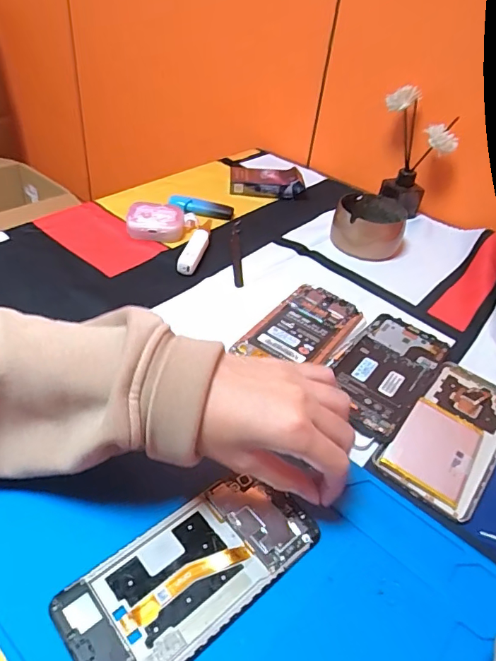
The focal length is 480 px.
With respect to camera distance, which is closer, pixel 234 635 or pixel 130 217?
pixel 234 635

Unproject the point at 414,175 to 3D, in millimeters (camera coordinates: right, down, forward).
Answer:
(225, -210, 646)

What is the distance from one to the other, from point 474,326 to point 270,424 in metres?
0.34

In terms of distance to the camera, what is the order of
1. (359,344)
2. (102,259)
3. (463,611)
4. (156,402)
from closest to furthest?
(156,402) < (463,611) < (359,344) < (102,259)

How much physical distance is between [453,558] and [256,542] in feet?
0.42

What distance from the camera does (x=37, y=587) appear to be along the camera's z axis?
0.866ft

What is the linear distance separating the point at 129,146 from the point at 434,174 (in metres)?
1.30

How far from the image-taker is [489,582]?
294mm

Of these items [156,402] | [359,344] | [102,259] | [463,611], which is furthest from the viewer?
[102,259]

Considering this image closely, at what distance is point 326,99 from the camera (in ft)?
2.41

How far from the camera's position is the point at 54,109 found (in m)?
1.62

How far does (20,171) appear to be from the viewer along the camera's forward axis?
1089mm

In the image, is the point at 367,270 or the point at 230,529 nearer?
the point at 230,529

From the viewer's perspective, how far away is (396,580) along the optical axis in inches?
11.49

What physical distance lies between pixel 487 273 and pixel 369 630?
1.452 ft

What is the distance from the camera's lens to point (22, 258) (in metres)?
0.53

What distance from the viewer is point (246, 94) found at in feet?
4.86

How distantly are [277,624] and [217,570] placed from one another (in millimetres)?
44

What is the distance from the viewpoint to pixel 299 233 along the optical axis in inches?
24.24

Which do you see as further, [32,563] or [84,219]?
[84,219]

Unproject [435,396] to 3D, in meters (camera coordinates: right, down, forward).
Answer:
(0.162, 0.057, 0.414)

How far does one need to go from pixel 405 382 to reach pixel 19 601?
314 millimetres

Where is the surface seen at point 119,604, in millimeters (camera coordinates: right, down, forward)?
(-71, 151, 263)
